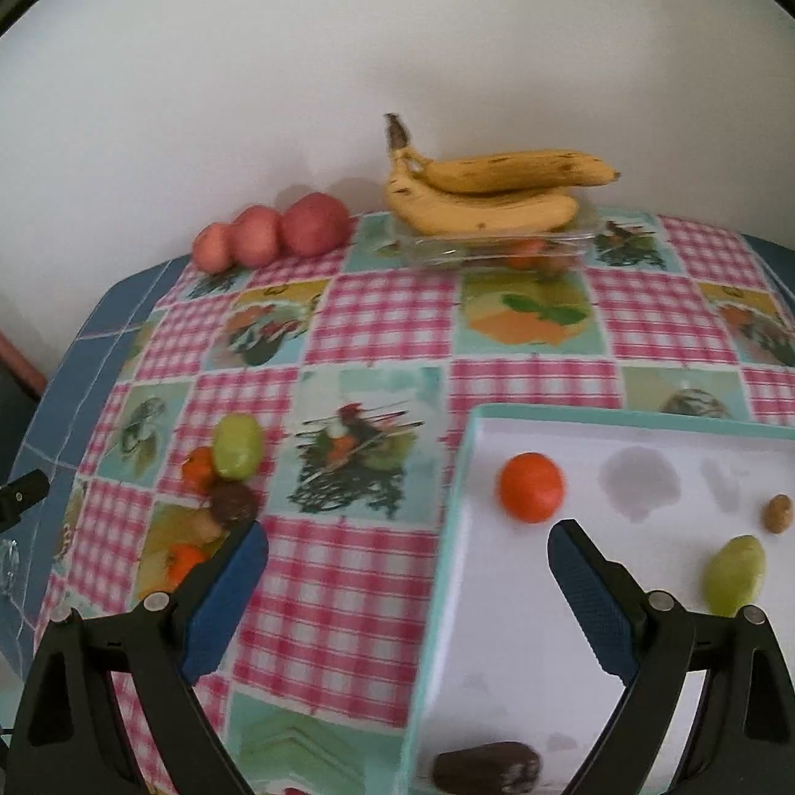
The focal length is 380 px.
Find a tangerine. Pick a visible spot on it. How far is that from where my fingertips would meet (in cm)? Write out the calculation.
Where the fingertips would meet: at (408, 524), depth ≈ 12.9 cm
Tangerine: at (530, 481), depth ≈ 18.6 cm
Ahead = object depth - fingertip depth = 18.6 - 12.9 = 5.7 cm
Right of the fingertips ≈ 6.4 cm
Down from the fingertips ≈ -0.5 cm
Straight-line distance = √(ahead² + right² + down²) = √(5.7² + 6.4² + (-0.5)²) = 8.6 cm
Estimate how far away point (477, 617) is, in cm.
18.4
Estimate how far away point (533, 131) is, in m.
0.30
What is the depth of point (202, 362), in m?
0.34
